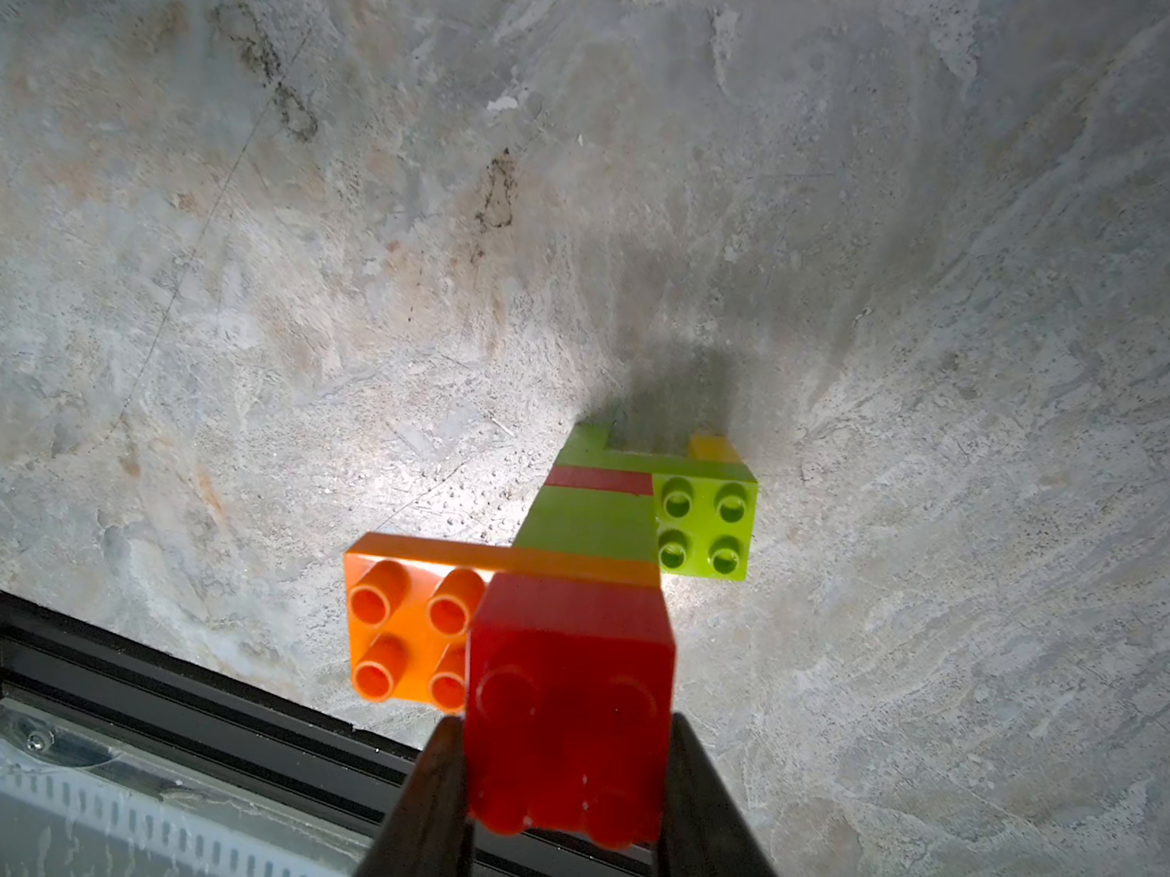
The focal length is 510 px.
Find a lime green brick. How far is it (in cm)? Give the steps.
Position in the image: (577, 521)
Opposite edges: (527, 515), (656, 530)
Size in pixels = √((656 − 527)² + (530 − 515)²) = 130 px
Actual size ≈ 3.4 cm
Depth = focal length × actual size ÷ size in pixels = 510 × 3.4 ÷ 130 = 13.3 cm
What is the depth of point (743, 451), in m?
0.216
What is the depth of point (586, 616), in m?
0.086
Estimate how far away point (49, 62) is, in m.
0.208
